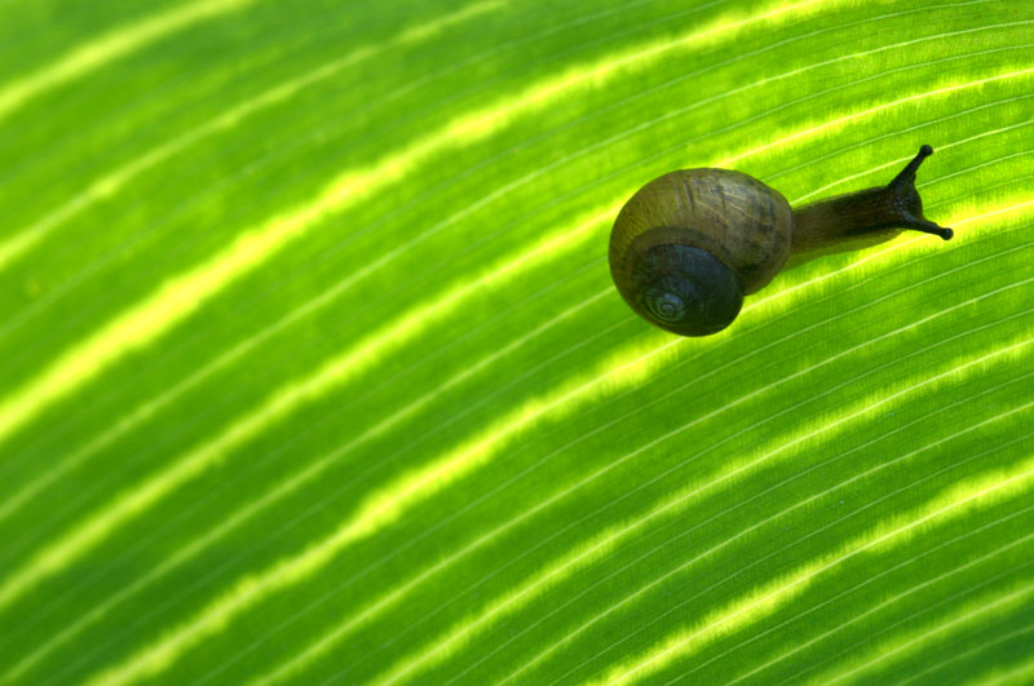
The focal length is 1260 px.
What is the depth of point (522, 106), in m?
0.092
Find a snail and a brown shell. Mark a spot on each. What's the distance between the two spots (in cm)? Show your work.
Snail: pixel (741, 240), depth ≈ 8.5 cm
Brown shell: pixel (710, 222), depth ≈ 8.5 cm
Offset in the image plane ≈ 0.2 cm
Depth offset = 8.5 − 8.5 = 0.0 cm
Total distance = √(offset in the image plane² + depth offset²) = √(0.2² + 0.0²) = 0.2 cm
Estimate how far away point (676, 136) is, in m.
0.094
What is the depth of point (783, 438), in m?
0.094
